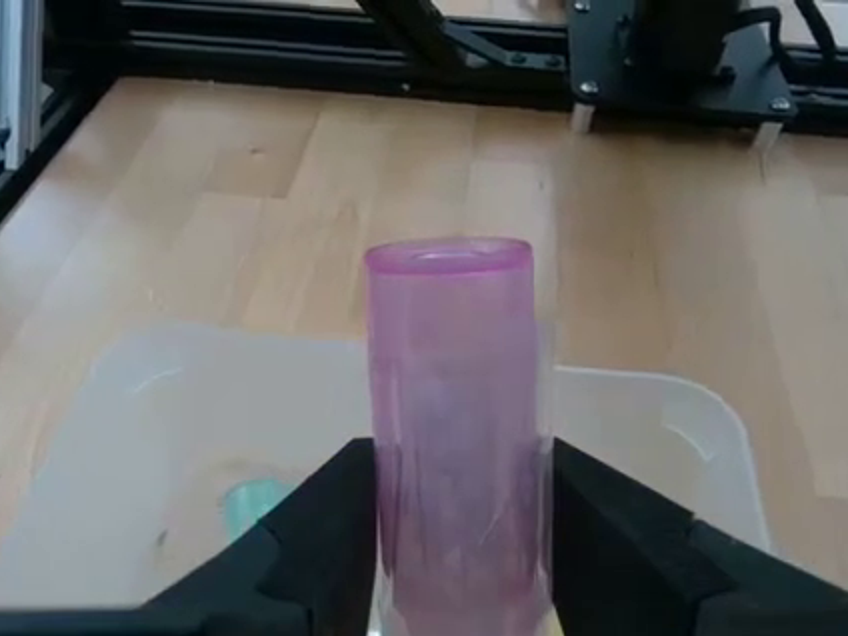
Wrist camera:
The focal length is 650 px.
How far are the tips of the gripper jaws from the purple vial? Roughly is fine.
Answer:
approx. 0.02 m
